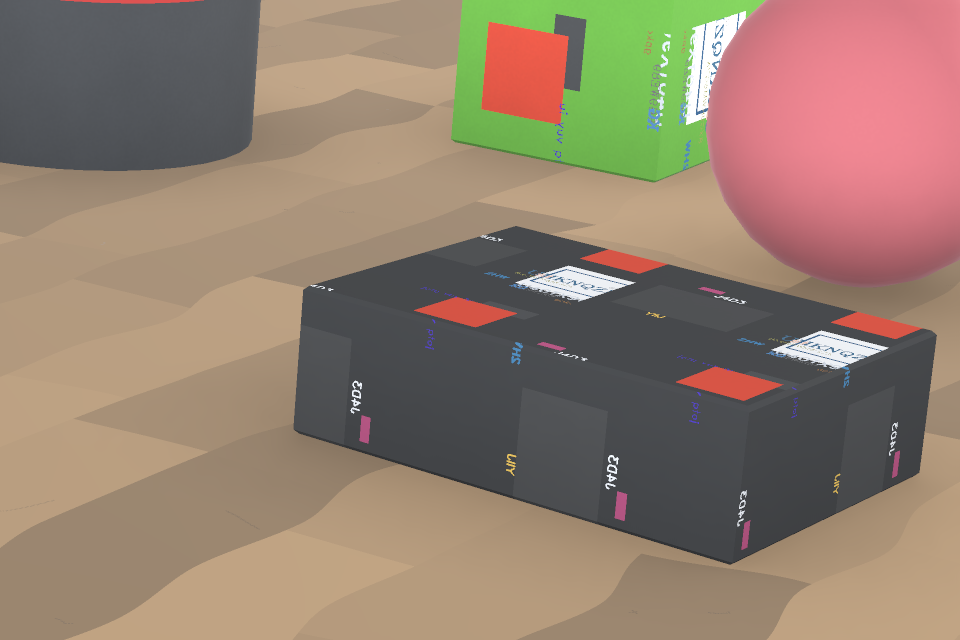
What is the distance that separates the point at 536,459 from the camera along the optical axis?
569mm

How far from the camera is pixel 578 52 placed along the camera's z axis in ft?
2.658

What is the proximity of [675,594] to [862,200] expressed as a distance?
0.591 feet

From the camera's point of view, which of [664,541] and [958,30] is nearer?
[664,541]

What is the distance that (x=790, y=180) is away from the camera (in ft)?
2.291

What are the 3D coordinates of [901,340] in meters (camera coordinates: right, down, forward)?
(0.075, 0.004, 0.589)

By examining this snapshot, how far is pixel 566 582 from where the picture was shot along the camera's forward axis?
21.12 inches

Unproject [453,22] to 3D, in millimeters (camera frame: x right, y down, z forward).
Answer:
(-8, -89, 984)

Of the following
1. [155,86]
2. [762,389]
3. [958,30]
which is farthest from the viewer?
[155,86]

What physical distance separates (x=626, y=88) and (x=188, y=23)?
4.32 inches

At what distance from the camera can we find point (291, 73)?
89.6cm

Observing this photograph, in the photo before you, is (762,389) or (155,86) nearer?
(762,389)

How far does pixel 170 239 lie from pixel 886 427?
0.196 metres

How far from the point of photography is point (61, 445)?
581mm

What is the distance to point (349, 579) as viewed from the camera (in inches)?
20.85

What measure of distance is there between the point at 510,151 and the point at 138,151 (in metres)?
0.101

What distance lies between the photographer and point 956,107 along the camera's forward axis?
69.2 centimetres

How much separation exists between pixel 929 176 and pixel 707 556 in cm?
16.6

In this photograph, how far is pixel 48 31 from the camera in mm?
763

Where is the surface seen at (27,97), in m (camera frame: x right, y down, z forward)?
(-0.105, -0.052, 0.768)

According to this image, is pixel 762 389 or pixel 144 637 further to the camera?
pixel 762 389

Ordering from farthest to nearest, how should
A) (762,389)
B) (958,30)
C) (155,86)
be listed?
(155,86)
(958,30)
(762,389)

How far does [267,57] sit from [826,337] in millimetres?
357
